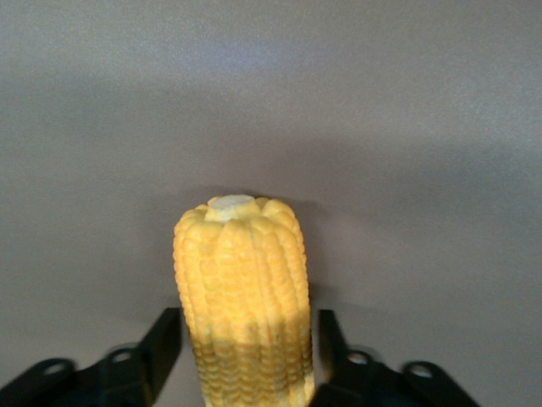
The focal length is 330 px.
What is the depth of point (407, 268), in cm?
14.8
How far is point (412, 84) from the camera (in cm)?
12.7
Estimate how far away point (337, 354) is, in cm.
11.6
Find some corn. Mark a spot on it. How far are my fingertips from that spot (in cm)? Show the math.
Where the fingertips would meet: at (251, 324), depth ≈ 16.4 cm
Corn: at (241, 280), depth ≈ 10.8 cm
Ahead = object depth - fingertip depth = 10.8 - 16.4 = -5.6 cm
Right of the fingertips ≈ 0.1 cm
Down from the fingertips ≈ -3.5 cm
Distance = sqrt(ahead^2 + right^2 + down^2) = sqrt((-5.6)^2 + 0.1^2 + (-3.5)^2) = 6.6 cm
